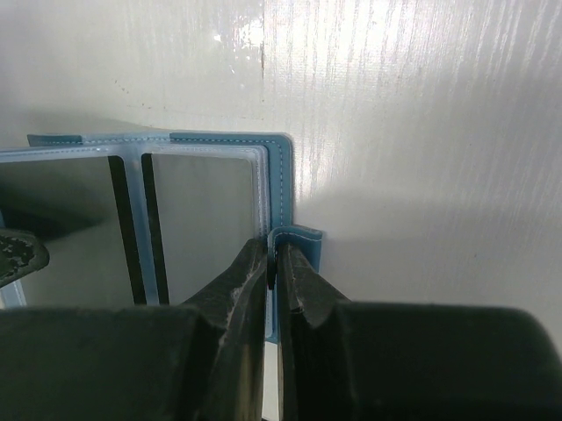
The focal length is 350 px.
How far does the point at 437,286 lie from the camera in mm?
136

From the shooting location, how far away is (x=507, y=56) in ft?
0.348

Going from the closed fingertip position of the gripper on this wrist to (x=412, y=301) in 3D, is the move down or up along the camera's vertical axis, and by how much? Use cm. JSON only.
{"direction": "down", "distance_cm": 2.0}

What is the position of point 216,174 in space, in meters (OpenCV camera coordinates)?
(-0.027, -0.015, 0.149)

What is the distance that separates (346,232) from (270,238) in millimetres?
32

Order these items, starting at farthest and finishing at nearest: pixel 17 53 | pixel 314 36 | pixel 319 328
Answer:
1. pixel 17 53
2. pixel 314 36
3. pixel 319 328

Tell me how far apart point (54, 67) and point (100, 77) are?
0.103ft

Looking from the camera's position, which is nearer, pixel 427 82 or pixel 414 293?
pixel 427 82

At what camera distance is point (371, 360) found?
0.100ft

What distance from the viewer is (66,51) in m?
0.170

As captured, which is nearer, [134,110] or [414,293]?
[414,293]

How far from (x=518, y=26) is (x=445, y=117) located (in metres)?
0.031

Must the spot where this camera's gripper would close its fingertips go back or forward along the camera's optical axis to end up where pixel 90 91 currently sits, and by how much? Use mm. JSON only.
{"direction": "forward", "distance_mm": 22}

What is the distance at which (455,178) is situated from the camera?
4.80 inches

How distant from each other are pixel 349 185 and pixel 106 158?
0.118 meters

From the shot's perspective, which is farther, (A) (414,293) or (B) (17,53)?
(B) (17,53)

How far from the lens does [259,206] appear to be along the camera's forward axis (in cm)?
14.8

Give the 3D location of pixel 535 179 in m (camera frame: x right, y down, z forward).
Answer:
(0.085, -0.009, 0.113)

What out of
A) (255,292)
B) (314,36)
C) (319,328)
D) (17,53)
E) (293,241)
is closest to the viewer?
(319,328)

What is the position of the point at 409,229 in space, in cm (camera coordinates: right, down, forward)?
(5.1, 0.8, 13.3)

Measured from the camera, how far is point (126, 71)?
160 mm

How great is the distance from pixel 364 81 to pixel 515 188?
0.063m

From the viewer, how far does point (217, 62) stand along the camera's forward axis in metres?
0.142

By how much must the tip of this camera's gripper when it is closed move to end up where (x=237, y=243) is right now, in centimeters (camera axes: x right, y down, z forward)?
(-1.6, -0.2, 0.8)

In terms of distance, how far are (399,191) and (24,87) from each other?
0.672ft

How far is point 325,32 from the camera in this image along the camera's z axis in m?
0.124

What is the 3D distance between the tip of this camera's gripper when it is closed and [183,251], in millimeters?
49
